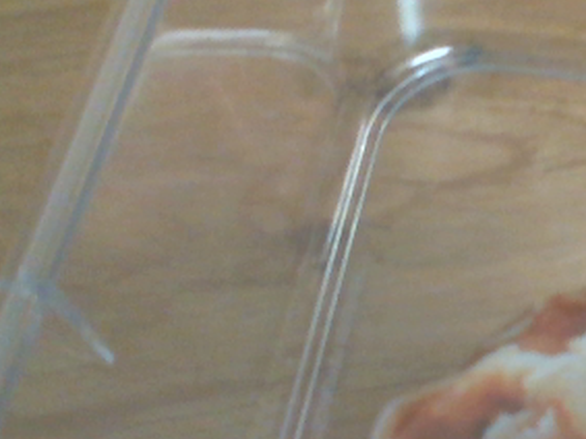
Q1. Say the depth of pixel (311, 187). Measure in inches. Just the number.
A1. 9.6

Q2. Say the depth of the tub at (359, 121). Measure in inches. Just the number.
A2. 9.8

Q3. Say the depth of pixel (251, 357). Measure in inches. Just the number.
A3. 9.0

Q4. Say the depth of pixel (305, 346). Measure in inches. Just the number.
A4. 9.0

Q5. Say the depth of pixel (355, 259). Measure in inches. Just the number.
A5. 9.3

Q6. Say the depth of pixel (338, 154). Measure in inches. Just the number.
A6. 9.7

